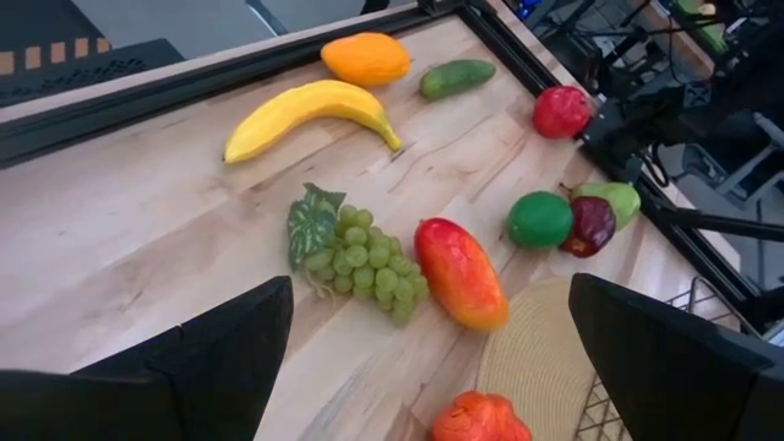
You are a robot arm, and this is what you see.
how far to the yellow banana from gripper tips in each direction
8.0 centimetres to the left, then 4.0 centimetres up, then 32.6 centimetres forward
How should I move, left or right, to get my gripper in line with the lime?
right
would 60 centimetres of forward travel leave the gripper short of the lime
Yes or no?
no
